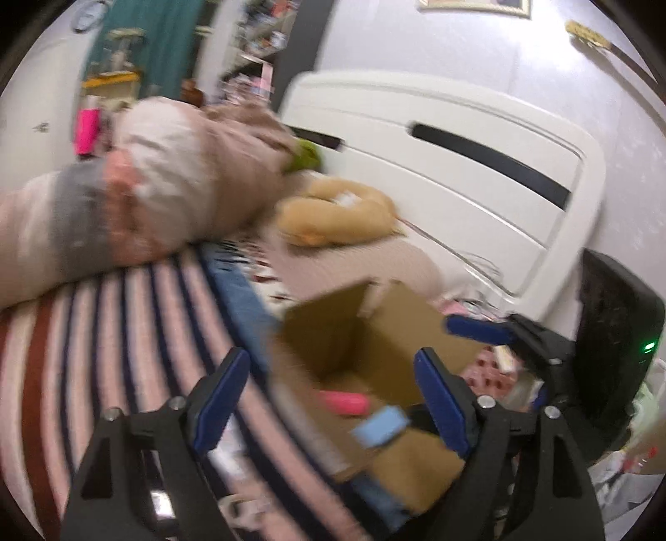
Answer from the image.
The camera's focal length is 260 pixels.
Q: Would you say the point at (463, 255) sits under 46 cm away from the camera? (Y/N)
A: N
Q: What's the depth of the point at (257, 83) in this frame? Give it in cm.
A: 144.6
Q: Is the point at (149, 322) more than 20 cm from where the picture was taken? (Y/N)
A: Y
